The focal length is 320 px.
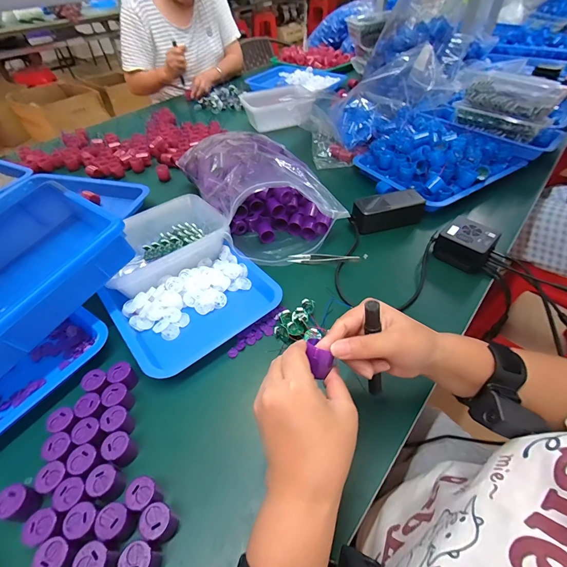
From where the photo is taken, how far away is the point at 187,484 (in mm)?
344

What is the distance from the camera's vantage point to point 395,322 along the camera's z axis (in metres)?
0.298

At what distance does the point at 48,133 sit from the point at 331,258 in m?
2.484

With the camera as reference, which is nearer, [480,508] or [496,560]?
[496,560]

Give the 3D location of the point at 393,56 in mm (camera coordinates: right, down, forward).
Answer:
(322, -665, 921)

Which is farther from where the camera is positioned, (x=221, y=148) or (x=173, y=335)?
(x=221, y=148)

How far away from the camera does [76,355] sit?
0.450 meters

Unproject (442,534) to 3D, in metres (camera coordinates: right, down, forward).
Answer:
(0.126, 0.198, 0.248)

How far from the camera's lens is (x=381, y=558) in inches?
12.27

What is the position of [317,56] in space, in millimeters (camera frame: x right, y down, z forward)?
(147, -994, 1381)

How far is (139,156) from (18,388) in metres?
0.641

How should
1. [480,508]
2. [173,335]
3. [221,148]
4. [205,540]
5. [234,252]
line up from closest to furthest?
[480,508] → [205,540] → [173,335] → [234,252] → [221,148]

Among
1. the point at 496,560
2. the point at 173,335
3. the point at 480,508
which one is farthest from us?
the point at 173,335

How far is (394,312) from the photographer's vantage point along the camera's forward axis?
1.012ft

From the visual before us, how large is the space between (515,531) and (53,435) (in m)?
0.438

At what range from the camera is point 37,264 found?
49.3 centimetres

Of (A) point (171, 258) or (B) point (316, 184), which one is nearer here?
(A) point (171, 258)

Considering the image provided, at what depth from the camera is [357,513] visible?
328mm

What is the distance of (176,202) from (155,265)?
171mm

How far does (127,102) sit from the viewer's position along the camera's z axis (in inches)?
92.46

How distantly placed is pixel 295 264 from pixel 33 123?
2528mm

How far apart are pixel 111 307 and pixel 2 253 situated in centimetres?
21.4

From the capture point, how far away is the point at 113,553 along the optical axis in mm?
299
